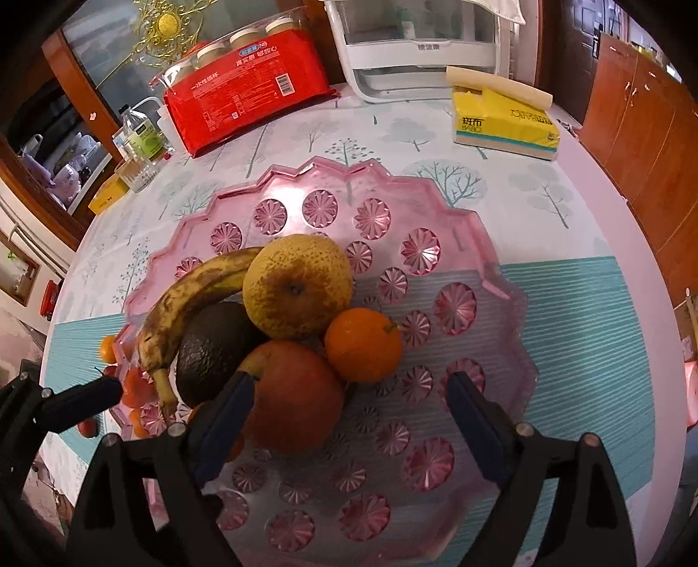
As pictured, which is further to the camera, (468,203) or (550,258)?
(468,203)

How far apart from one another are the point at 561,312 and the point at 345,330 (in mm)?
173

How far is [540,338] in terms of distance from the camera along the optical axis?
161 millimetres

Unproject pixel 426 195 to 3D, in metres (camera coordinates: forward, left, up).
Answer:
(0.152, -0.048, 0.065)

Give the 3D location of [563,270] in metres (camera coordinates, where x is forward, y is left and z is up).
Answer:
(0.177, -0.187, 0.026)

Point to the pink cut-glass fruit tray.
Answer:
[502,279]

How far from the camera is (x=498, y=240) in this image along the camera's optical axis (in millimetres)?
203

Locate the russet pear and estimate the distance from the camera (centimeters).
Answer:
(297,286), 14.4 centimeters

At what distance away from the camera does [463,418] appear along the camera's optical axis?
90 mm

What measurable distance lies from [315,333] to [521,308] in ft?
0.37

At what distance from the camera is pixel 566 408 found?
0.438ft

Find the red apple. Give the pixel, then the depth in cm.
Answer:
(292, 397), 12.3 cm

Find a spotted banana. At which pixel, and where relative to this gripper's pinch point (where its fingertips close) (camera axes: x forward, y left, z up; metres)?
(183, 305), offset (0.034, 0.119, 0.032)

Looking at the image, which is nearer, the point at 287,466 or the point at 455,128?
the point at 287,466

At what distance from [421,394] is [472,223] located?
3.91 inches

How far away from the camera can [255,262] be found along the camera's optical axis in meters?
0.15

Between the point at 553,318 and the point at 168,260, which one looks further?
the point at 168,260

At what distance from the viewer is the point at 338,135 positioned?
320mm

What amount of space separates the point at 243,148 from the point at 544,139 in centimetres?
44.3

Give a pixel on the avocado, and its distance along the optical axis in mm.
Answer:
[214, 349], 149 mm

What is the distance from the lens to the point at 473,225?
0.13 m

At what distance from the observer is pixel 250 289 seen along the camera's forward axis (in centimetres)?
14.7
